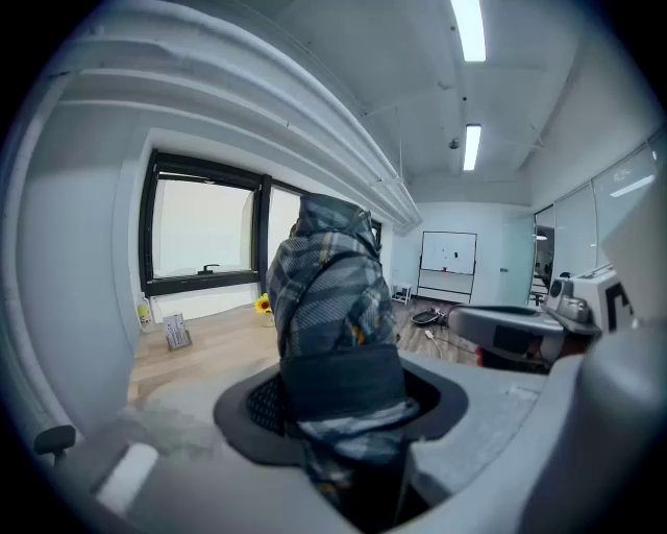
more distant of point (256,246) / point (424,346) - Point (424,346)
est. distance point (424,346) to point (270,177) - 2.48 meters
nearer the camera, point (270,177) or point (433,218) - Point (270,177)
